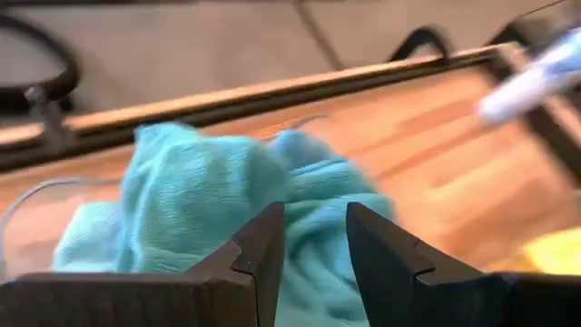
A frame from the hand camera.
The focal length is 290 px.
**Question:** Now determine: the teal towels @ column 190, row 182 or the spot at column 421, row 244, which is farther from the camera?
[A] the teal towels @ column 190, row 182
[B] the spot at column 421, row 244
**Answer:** A

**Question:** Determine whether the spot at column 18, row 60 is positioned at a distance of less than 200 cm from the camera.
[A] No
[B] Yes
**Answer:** B

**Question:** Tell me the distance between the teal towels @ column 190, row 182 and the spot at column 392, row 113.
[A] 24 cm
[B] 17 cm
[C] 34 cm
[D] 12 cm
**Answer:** C

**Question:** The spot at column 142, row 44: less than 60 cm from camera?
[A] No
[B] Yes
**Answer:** A

